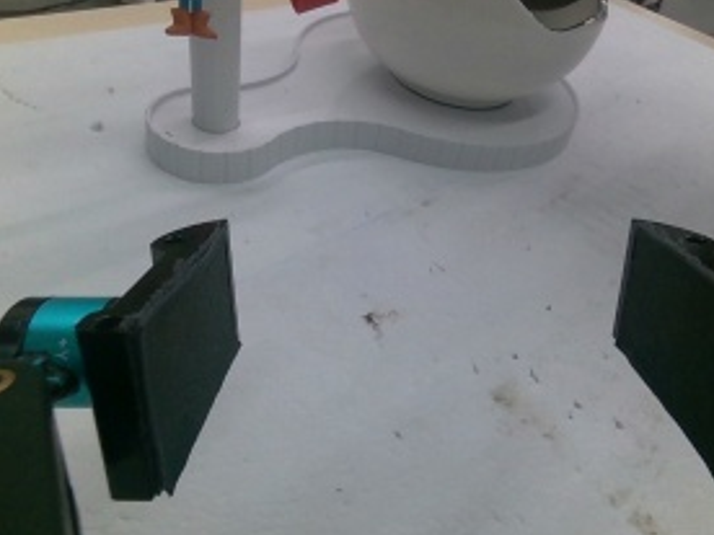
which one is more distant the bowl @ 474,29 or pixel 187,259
It would be the bowl @ 474,29.
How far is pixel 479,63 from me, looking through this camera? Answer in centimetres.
Pixel 479,63 sits about 25.3 centimetres away.
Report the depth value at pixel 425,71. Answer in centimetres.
It's 26.7 centimetres away.
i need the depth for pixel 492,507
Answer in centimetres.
Maybe 15.5 centimetres.
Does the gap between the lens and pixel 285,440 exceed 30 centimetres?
No.
